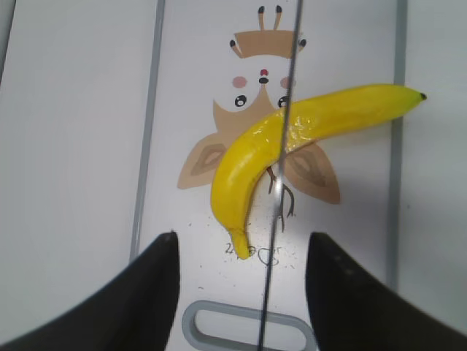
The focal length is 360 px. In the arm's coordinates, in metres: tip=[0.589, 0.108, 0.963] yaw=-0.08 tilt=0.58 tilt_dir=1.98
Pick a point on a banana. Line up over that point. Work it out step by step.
Banana: at (322, 117)
Where the gripper would land: (303, 236)
Gap right in the picture ≈ 0.020 m
Gap up in the picture ≈ 0.089 m
Picture right, in the arm's axes = (cos(yaw), sin(yaw)) = (cos(-0.08), sin(-0.08)) = (0.997, -0.080)
Picture up, in the arm's axes = (-sin(yaw), cos(yaw)) = (0.080, 0.997)
Move = gap right * picture right + gap up * picture up = 0.020 * (0.997, -0.080) + 0.089 * (0.080, 0.997) = (0.027, 0.087) m
Goal = tip + move = (0.589, 0.108) + (0.027, 0.087) = (0.616, 0.195) m
Length of the move = sqrt(0.027^2 + 0.087^2) = 0.091 m
Lined up before the move (within 0.02 m)? 0.091 >= 0.02, so no
